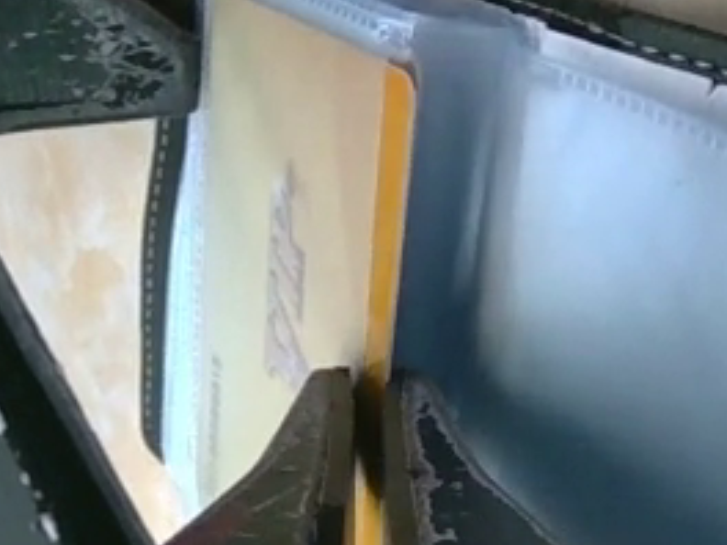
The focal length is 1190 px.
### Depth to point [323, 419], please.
approximately 12.3 cm

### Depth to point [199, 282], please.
approximately 18.8 cm

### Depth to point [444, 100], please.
approximately 13.2 cm

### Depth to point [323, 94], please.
approximately 14.6 cm

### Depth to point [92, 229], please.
approximately 24.1 cm

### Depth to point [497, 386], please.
approximately 13.5 cm

